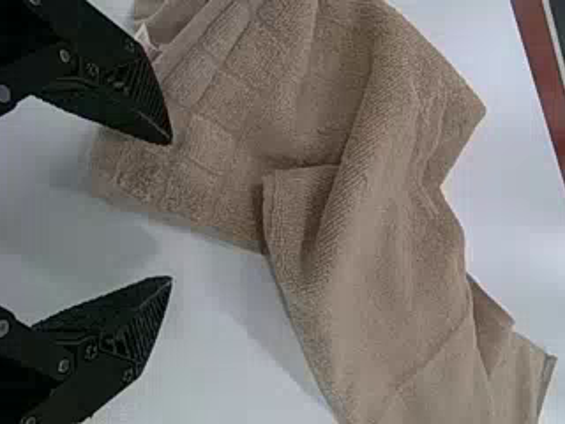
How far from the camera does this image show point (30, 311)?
0.583 feet

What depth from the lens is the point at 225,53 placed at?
0.22m

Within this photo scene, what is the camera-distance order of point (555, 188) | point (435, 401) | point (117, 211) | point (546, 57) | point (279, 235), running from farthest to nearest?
point (546, 57)
point (555, 188)
point (435, 401)
point (279, 235)
point (117, 211)

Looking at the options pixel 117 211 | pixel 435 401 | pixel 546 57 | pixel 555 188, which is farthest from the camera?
pixel 546 57

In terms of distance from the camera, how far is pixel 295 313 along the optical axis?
9.79 inches

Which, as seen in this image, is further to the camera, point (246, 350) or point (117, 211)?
point (246, 350)

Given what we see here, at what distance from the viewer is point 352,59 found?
259mm

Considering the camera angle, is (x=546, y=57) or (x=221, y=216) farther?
(x=546, y=57)

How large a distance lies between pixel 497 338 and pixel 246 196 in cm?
30.9

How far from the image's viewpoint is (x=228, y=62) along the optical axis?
223 mm

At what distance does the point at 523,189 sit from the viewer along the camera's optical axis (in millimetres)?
441

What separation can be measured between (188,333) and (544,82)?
9.544 ft

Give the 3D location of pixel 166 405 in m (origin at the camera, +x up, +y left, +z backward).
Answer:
(-0.104, 0.062, -0.210)

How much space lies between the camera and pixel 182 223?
0.21 metres

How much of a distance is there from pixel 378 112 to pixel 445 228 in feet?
0.41

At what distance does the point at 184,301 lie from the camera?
0.21 metres

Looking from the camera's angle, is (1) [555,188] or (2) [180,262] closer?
(2) [180,262]

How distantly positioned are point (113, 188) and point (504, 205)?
0.40 meters

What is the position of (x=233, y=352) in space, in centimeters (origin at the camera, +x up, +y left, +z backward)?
(-8.4, 2.9, -23.2)

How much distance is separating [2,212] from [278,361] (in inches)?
6.71

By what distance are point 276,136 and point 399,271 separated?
146 millimetres

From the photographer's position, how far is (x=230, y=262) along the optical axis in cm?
23.1

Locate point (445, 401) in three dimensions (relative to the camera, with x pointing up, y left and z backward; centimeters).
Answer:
(-17.0, -14.6, -33.0)
